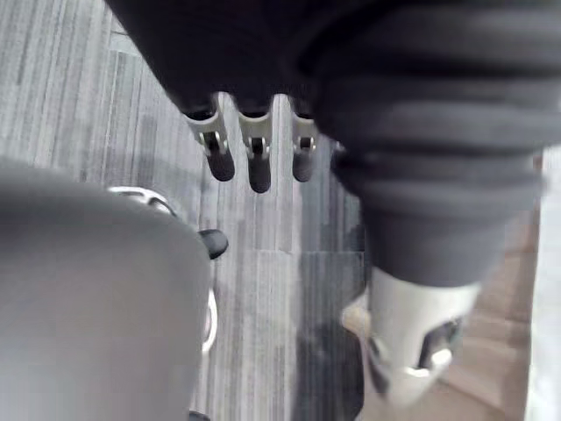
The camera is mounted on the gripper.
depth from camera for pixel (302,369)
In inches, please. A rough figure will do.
25 inches.
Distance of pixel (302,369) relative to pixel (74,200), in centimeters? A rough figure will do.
68 centimeters.
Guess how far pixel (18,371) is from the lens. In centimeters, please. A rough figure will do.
6 centimeters.
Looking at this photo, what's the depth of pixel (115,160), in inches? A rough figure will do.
22 inches.
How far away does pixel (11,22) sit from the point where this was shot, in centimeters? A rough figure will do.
52 centimeters.
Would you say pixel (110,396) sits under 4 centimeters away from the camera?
No.
